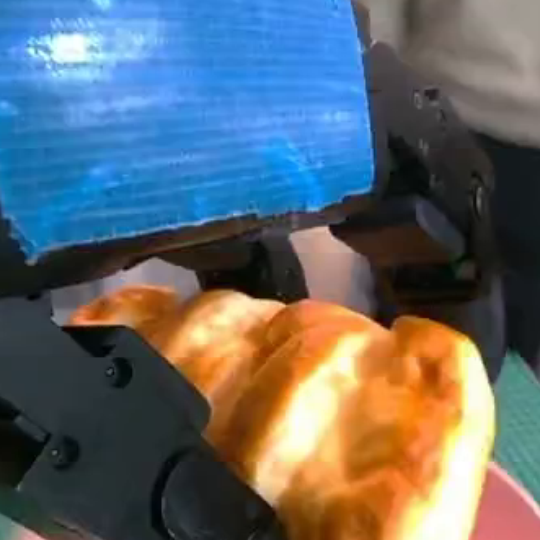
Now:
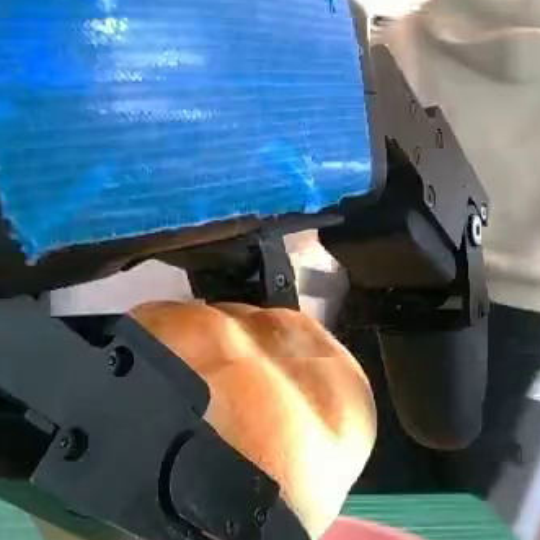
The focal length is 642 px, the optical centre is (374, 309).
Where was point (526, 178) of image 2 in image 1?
out of view
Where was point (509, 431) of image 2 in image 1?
out of view
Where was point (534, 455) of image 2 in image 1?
out of view
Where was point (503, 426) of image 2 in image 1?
out of view
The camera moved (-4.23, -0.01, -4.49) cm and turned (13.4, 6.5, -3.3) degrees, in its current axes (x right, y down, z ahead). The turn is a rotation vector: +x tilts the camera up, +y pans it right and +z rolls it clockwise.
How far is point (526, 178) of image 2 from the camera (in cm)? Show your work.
Match in image 1: out of view, so can't triangulate
Depth by eye ≈ 81.4 cm
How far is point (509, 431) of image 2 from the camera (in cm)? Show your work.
Match in image 1: out of view, so can't triangulate
Depth by eye ≈ 92.8 cm
